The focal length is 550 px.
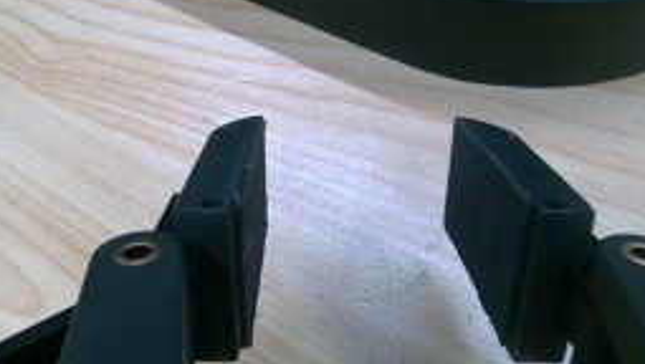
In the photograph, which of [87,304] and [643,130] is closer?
[87,304]

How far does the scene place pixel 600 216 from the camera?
0.13 metres

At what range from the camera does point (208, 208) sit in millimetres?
74

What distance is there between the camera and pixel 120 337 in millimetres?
56

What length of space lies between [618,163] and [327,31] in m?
0.09

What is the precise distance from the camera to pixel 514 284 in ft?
0.26

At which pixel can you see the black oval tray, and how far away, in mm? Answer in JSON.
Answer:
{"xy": [484, 31], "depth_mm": 132}

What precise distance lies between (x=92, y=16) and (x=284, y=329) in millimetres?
122

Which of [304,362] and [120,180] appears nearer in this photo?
[304,362]

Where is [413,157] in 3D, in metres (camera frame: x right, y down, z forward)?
(0.023, -0.006, 0.139)

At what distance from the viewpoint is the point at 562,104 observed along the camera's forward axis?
0.472 ft

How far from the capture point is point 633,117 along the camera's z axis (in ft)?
0.46

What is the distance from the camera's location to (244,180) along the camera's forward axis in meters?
0.08

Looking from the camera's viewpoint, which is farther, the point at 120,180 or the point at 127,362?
the point at 120,180

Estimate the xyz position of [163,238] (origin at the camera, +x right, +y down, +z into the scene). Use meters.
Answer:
(-0.021, 0.007, 0.072)

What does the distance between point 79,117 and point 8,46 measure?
43 millimetres

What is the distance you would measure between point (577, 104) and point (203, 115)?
0.10 meters

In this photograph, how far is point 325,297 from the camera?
0.402ft
